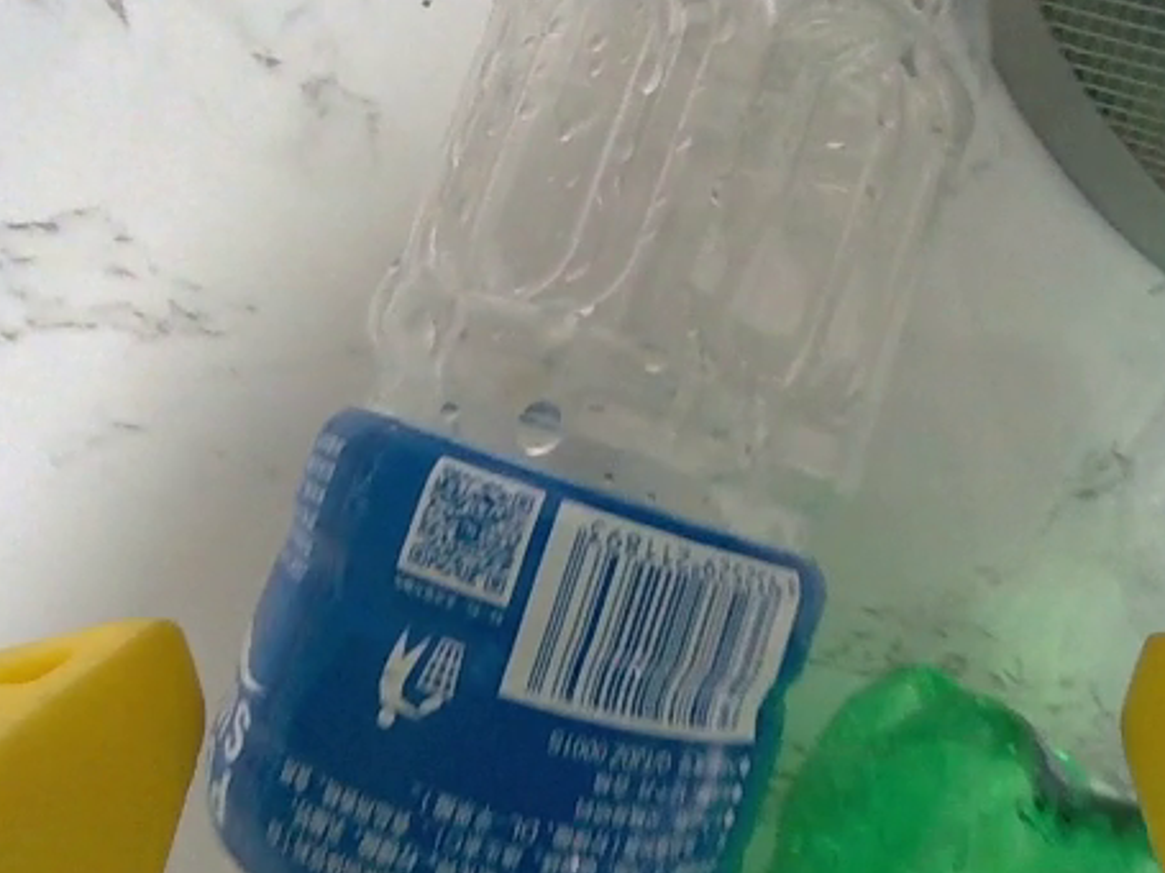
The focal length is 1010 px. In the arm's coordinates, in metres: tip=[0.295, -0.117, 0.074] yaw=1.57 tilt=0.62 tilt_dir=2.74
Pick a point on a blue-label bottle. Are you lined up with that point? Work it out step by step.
Blue-label bottle: at (608, 528)
Spot straight below the gripper: (662, 679)
Offset right in the picture: about -0.006 m
Offset up in the picture: about 0.014 m
Picture right, in the arm's axes = (cos(yaw), sin(yaw)) = (cos(1.57), sin(1.57)) = (0.001, 1.000)
Picture up, in the arm's axes = (-sin(yaw), cos(yaw)) = (-1.000, 0.001)
Move = offset right * picture right + offset up * picture up = -0.006 * (0.001, 1.000) + 0.014 * (-1.000, 0.001) = (-0.014, -0.006) m
Target = tip + move = (0.295, -0.117) + (-0.014, -0.006) = (0.281, -0.123) m
Distance to move = sqrt((-0.014)^2 + (-0.006)^2) = 0.015 m
Lined up (within 0.02 m)? 0.015 < 0.02, so yes
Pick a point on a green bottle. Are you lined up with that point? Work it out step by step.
Green bottle: at (938, 846)
Spot straight below the gripper: (662, 679)
Offset right in the picture: about 0.039 m
Offset up in the picture: about -0.026 m
Picture right, in the arm's axes = (cos(yaw), sin(yaw)) = (cos(1.57), sin(1.57)) = (0.001, 1.000)
Picture up, in the arm's axes = (-sin(yaw), cos(yaw)) = (-1.000, 0.001)
Move = offset right * picture right + offset up * picture up = 0.039 * (0.001, 1.000) + (-0.026) * (-1.000, 0.001) = (0.026, 0.039) m
Target = tip + move = (0.295, -0.117) + (0.026, 0.039) = (0.321, -0.078) m
Distance to move = sqrt(0.026^2 + 0.039^2) = 0.047 m
Lined up (within 0.02 m)? 0.047 >= 0.02, so no
